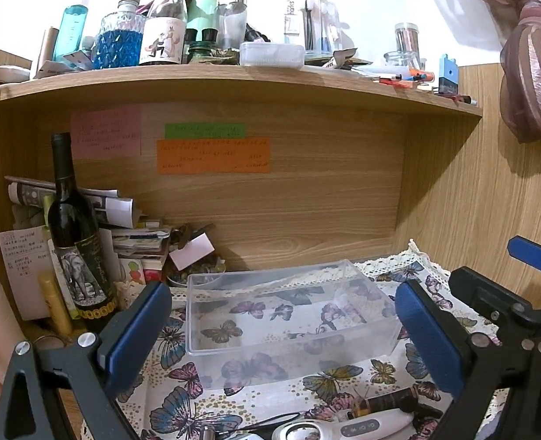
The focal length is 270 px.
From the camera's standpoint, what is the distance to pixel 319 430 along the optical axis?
7.49 inches

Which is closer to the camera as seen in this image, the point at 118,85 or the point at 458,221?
the point at 118,85

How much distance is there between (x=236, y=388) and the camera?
27.1 centimetres

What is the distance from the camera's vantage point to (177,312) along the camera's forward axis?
39.1 cm

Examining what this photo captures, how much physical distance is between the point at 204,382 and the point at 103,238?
0.23 meters

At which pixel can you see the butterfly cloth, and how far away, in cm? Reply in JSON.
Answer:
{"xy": [195, 414], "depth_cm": 22.9}

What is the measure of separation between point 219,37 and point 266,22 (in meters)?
0.16

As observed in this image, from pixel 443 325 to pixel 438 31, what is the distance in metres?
0.66

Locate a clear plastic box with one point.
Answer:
(284,313)

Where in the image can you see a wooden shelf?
(239, 86)

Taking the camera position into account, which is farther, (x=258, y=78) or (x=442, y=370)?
(x=258, y=78)

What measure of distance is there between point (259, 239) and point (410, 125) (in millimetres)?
417

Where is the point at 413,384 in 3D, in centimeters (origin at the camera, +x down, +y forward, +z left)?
(21.0, 25.7, -17.4)

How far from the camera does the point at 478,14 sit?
0.29 m

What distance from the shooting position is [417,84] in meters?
0.29

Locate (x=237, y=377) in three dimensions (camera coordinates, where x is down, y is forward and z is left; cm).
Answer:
(17.6, 26.5, 3.9)

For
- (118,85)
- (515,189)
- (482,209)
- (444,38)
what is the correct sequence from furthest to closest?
(444,38) → (482,209) → (515,189) → (118,85)

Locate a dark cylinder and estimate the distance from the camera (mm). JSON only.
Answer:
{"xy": [389, 401], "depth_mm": 228}

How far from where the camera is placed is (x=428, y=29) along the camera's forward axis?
1.425ft

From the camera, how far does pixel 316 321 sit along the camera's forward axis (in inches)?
15.59

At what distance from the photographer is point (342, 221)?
57.7 cm

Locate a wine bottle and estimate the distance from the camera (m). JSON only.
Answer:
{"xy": [79, 238], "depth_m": 0.270}
